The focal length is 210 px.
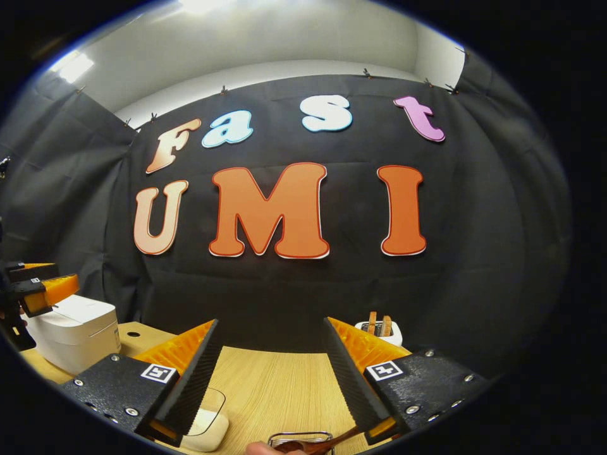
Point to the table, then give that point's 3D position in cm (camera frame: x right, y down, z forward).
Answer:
(267, 385), at (-5.8, 40.5, 32.0)

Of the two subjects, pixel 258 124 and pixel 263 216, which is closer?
pixel 263 216

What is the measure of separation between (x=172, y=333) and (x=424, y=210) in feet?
3.224

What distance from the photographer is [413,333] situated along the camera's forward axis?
1.661ft

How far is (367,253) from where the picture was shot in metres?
0.534

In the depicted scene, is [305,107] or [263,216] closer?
[263,216]

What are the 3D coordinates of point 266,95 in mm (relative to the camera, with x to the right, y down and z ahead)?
(-131, -665, 713)

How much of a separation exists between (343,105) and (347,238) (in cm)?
56.1

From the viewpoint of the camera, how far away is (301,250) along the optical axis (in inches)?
21.01

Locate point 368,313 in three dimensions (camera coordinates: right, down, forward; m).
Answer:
(0.198, 0.274, 0.519)

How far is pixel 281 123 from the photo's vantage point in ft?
2.100

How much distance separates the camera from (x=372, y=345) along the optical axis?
0.101m

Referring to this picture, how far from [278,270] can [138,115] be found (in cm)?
165.3

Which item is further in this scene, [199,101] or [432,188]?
[199,101]

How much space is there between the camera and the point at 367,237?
0.539 metres

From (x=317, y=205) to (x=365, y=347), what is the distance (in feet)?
1.550

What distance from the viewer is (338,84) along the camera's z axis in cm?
67.5

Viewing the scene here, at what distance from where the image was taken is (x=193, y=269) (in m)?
0.540
